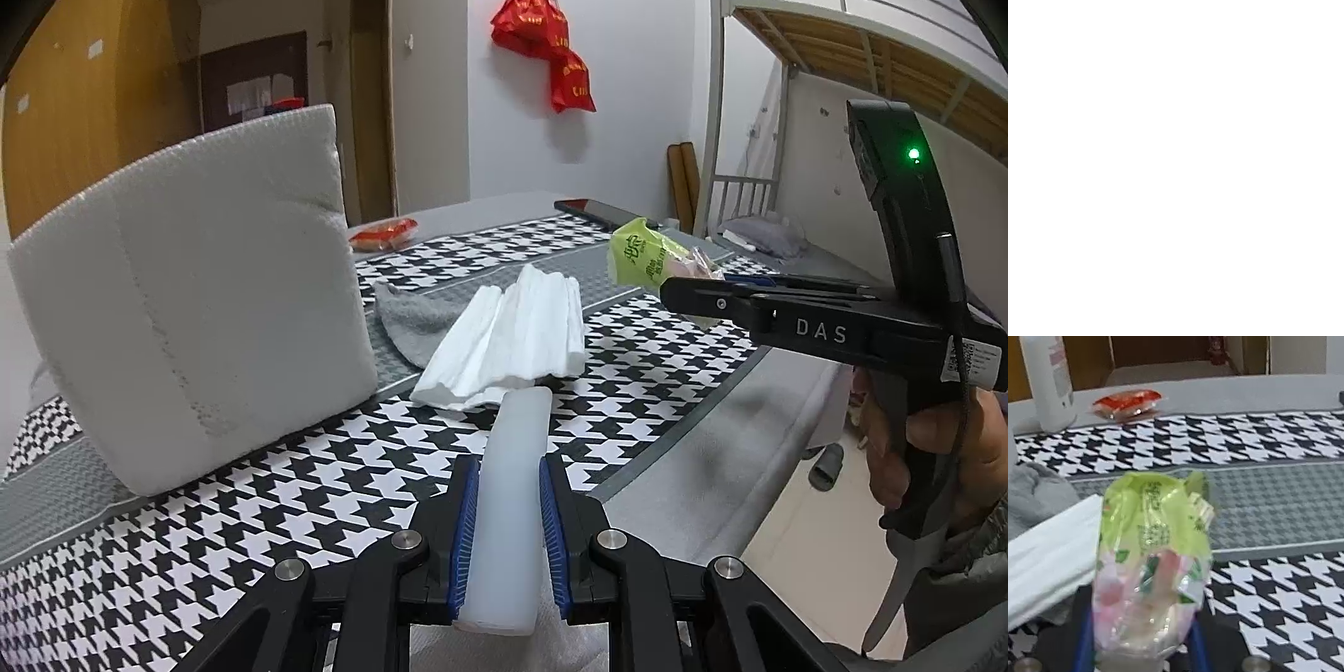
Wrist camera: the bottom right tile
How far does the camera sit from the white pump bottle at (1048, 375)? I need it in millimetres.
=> 377mm
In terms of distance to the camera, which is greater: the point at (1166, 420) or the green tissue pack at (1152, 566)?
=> The point at (1166, 420)
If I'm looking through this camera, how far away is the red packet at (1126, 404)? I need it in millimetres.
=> 406mm
